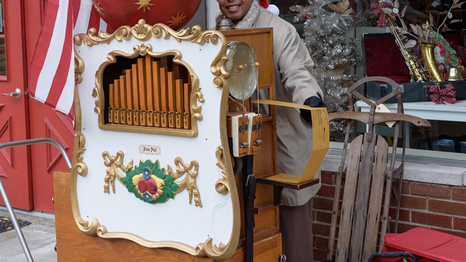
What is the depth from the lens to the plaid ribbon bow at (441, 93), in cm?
369.3
